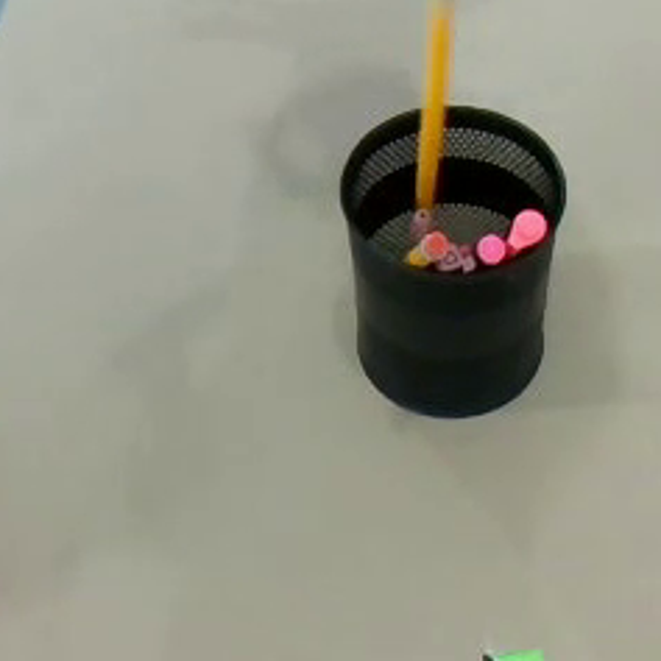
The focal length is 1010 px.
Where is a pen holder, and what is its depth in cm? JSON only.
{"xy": [450, 341], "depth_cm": 37.0}
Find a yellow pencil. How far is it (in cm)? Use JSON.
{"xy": [430, 135], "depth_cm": 35.7}
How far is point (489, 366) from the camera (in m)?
0.387
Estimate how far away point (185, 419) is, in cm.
44.4
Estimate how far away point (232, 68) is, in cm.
55.0
